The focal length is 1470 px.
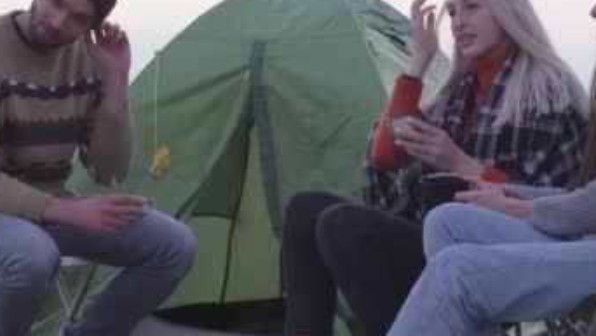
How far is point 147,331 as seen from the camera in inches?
177

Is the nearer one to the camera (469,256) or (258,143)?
(469,256)

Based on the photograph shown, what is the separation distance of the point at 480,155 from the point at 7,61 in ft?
4.22

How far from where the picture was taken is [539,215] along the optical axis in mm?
3193

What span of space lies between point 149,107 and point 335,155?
2.39ft

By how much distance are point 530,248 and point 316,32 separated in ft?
6.00

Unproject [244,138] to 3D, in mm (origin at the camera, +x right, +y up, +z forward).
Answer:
(-168, 93, 4649)

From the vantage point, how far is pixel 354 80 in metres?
4.50

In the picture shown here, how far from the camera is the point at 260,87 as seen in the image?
180 inches

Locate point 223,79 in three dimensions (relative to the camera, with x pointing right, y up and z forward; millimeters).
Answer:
(-233, 280, 4646)

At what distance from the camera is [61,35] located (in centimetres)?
394

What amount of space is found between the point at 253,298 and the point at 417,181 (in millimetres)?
1118

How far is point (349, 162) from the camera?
4.38 meters

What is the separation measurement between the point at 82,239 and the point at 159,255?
0.21 m

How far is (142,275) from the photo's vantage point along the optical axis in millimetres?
4092

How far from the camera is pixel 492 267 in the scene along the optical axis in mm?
2960

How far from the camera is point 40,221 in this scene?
3953 mm

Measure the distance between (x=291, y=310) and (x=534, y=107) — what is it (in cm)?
77

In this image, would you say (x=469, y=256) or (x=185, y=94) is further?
(x=185, y=94)

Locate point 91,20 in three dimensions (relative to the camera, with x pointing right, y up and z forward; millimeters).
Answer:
(-557, 399, 3986)

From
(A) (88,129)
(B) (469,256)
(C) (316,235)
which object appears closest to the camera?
(B) (469,256)

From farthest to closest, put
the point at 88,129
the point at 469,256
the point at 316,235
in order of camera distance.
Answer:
the point at 88,129, the point at 316,235, the point at 469,256
